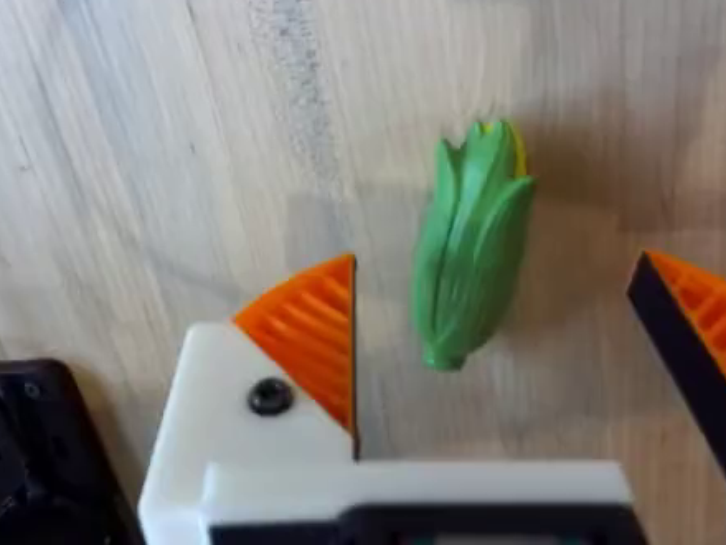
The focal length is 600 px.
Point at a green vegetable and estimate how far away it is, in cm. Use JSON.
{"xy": [471, 245], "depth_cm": 19.8}
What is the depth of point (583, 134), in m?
0.209
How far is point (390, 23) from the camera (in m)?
0.206
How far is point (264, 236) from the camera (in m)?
0.243
